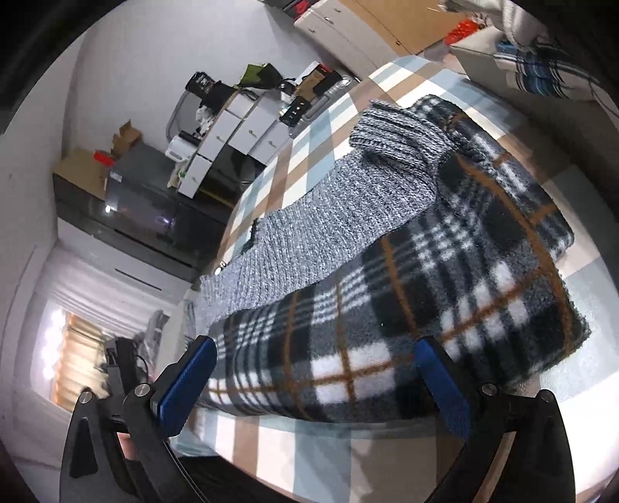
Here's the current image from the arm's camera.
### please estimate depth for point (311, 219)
7.7 inches

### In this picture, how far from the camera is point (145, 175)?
59.0 inches

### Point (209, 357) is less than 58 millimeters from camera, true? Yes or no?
no

